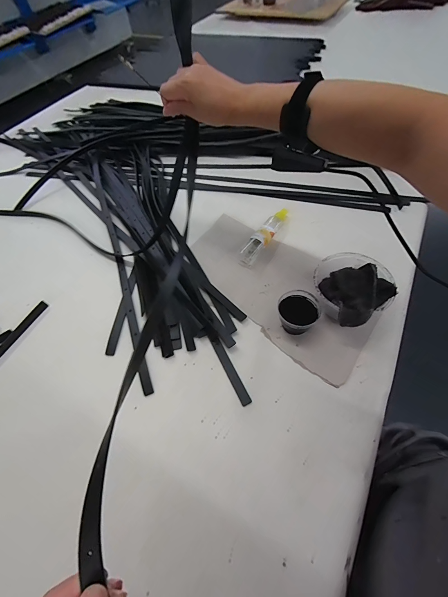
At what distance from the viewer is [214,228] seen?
1.927 feet

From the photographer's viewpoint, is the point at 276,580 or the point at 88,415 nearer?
the point at 276,580

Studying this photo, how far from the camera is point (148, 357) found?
1.414ft

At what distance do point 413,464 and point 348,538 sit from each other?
0.498 ft

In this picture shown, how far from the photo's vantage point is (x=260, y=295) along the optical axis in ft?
1.61

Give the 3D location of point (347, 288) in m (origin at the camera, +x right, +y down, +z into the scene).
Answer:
(0.186, -0.015, 0.418)

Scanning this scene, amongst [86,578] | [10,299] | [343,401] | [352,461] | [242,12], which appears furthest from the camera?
[242,12]

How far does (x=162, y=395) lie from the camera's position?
0.40 m

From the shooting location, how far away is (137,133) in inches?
31.57

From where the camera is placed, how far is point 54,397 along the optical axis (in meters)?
0.43

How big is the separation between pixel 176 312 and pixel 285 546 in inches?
13.00

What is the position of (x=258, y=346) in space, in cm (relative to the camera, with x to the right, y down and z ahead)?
(5.5, 7.6, 43.3)

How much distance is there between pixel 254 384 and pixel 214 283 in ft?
0.64

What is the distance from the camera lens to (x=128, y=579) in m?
0.30

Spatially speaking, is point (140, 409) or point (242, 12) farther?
point (242, 12)

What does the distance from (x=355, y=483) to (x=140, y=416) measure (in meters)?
0.28

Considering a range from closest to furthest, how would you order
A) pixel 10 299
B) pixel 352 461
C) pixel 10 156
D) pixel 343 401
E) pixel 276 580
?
pixel 276 580, pixel 352 461, pixel 343 401, pixel 10 299, pixel 10 156

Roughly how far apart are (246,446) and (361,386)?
0.18 meters

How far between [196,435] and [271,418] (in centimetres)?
10.4

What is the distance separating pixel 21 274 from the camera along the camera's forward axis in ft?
1.86

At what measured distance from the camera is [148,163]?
696mm

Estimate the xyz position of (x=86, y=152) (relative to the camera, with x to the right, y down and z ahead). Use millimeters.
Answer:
(-387, -411, 777)
